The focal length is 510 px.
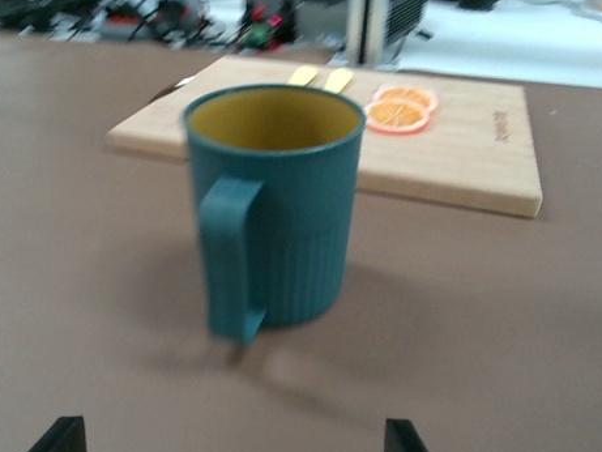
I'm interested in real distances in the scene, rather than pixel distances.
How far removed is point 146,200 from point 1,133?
19.8 cm

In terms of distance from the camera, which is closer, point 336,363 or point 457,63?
point 336,363

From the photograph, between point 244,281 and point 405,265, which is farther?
point 405,265

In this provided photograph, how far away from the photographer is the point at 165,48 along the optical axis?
70.5 cm

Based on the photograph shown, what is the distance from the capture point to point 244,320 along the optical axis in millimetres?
215

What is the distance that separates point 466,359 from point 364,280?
0.234 feet

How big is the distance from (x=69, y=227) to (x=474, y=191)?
270 mm

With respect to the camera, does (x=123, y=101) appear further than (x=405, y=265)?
Yes

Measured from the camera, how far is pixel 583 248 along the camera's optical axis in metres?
0.323

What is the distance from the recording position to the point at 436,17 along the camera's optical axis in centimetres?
95.0

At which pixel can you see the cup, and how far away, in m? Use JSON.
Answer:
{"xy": [272, 212], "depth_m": 0.209}

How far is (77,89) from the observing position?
0.550 metres

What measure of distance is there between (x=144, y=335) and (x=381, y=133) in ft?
0.858

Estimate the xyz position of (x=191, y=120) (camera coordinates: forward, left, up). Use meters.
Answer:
(0.226, 0.049, 0.047)

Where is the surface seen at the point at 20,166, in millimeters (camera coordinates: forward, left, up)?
(391, 224, 48)

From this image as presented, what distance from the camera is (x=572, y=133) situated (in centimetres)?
47.7

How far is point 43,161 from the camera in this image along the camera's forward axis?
1.308 ft

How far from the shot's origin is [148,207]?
13.60 inches
